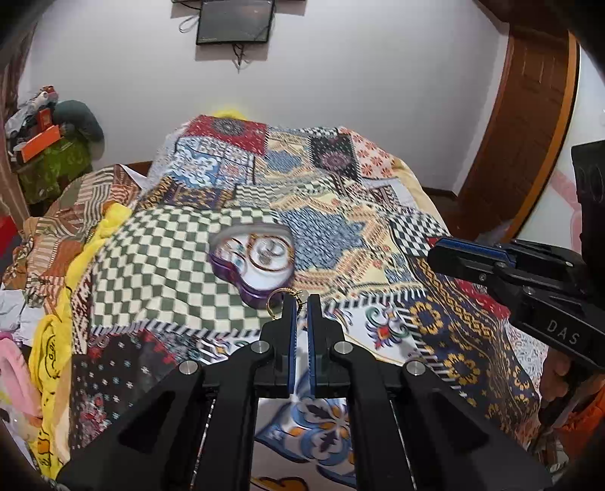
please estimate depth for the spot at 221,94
109.6 cm.
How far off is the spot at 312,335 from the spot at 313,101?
147.5 cm.
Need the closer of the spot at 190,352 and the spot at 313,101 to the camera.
The spot at 190,352.
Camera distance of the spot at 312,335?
9.0 cm.
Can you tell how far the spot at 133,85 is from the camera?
85.7 cm.
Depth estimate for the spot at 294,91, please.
117.7 cm.
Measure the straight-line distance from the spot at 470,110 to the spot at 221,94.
196.0 cm.
